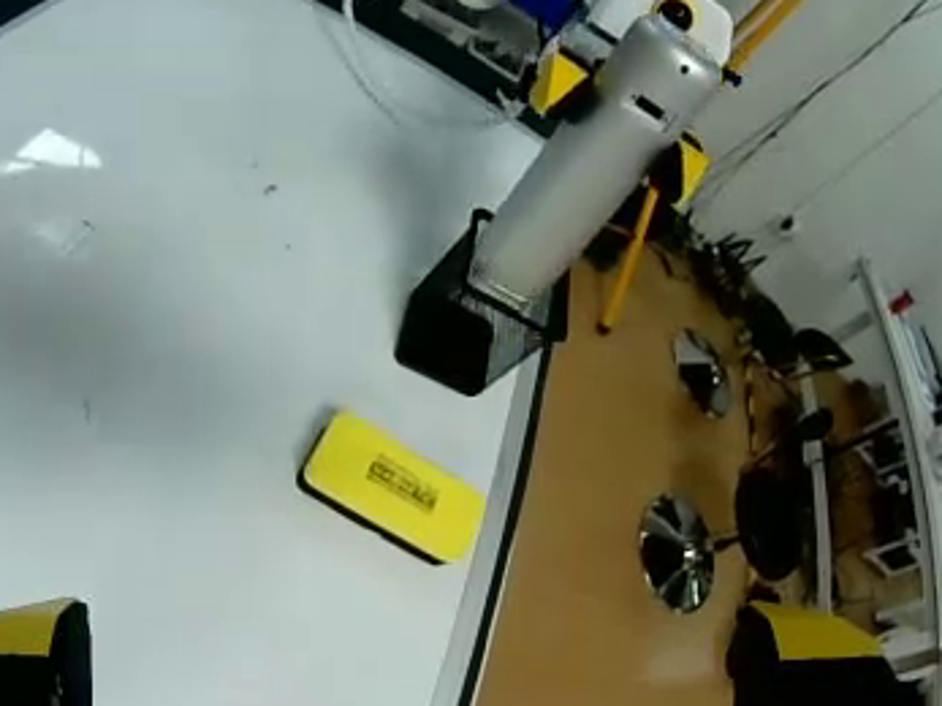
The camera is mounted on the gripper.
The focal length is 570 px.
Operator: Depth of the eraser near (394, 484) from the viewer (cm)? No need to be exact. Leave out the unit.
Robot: 34
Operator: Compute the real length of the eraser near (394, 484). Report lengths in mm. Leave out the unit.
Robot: 117
